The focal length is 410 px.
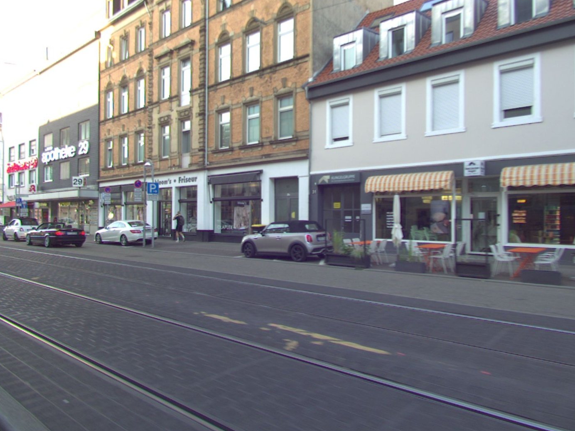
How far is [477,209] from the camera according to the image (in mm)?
16879

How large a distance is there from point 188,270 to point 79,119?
98.7 feet

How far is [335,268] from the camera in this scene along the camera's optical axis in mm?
13328

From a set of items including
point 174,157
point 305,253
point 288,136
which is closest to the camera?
point 305,253

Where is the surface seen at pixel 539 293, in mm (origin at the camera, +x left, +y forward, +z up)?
(-5057, 8589, -1527)

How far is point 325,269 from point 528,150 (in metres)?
7.75

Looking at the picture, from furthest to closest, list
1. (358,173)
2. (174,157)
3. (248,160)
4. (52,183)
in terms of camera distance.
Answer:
(52,183)
(174,157)
(248,160)
(358,173)

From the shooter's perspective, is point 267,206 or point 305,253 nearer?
point 305,253

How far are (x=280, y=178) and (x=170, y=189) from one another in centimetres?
992

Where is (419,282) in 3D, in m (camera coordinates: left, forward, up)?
(-3.10, 9.96, -1.54)

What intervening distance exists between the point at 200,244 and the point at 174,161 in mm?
6245

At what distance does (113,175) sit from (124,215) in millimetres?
3353

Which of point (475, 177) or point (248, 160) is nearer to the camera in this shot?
point (475, 177)

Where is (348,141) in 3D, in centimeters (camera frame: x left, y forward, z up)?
(-266, 1821, 314)

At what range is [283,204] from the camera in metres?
22.0

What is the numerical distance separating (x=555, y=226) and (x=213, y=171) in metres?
16.9

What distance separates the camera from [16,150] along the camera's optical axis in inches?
1794

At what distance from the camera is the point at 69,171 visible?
119 feet

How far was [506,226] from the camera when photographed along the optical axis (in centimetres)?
1501

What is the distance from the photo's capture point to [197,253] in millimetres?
18328

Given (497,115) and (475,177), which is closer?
(497,115)

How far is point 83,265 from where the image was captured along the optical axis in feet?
39.0

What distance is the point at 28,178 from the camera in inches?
1697
